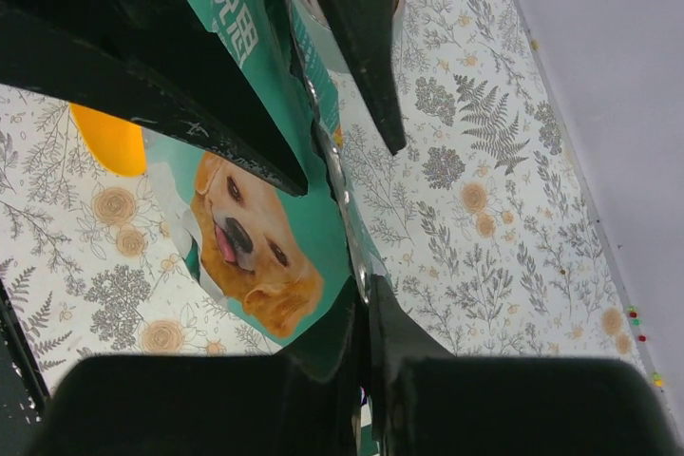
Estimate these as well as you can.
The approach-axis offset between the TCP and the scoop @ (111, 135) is 9.8 inches.
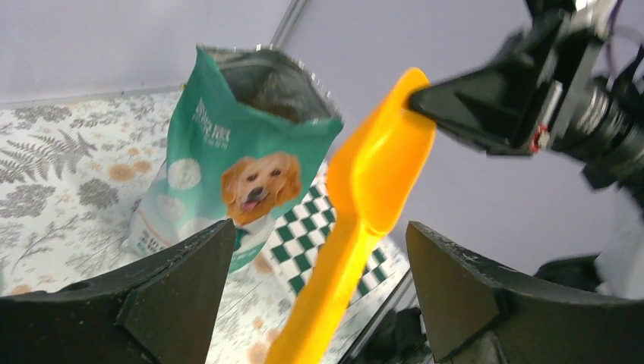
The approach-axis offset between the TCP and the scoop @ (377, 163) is 2.6 inches.
